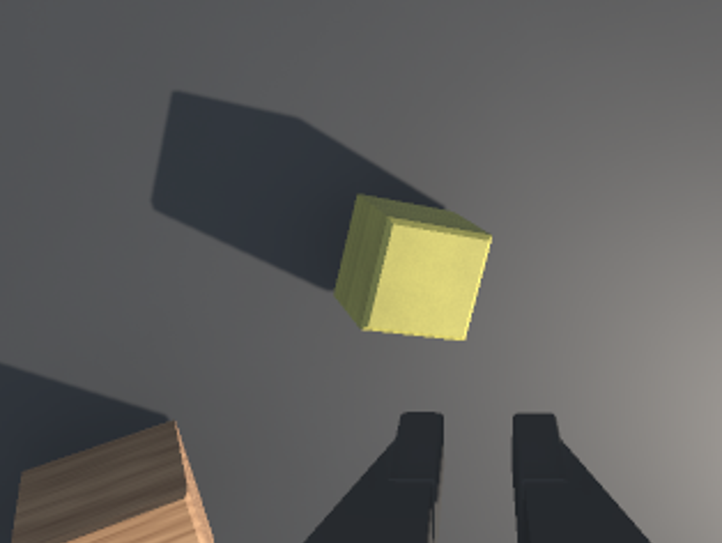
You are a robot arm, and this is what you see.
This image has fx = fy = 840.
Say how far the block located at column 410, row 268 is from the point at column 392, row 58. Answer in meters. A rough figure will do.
0.06 meters
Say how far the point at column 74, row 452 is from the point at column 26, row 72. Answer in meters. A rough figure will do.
0.10 meters
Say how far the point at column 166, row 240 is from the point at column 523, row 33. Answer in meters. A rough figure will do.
0.12 meters
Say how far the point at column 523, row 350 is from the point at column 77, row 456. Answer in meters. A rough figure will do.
0.14 meters
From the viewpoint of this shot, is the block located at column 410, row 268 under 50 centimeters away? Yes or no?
Yes
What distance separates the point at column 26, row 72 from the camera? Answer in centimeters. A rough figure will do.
22 centimeters
